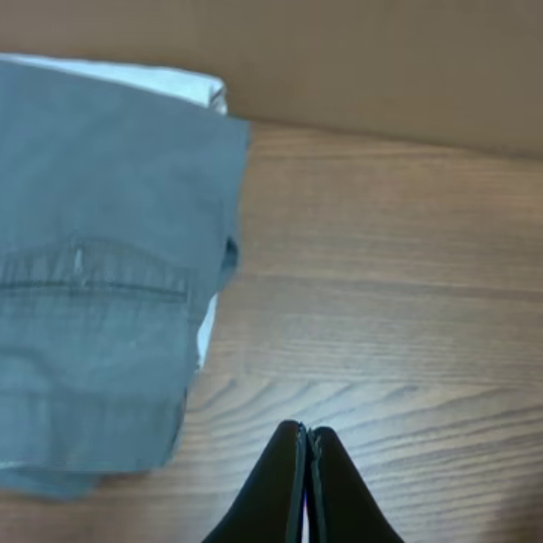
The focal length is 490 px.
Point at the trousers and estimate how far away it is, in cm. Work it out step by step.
Position in the image: (23, 258)
Edges: (21, 486), (38, 67)
Apparent size = sqrt((38 - 21)**2 + (486 - 67)**2) = 419 px
Actual size ~ 26.2 cm
Depth = focal length * actual size / apparent size = 490 * 26.2 / 419 = 30.6 cm
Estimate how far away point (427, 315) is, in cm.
43.0
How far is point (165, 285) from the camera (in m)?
0.298
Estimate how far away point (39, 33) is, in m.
0.379
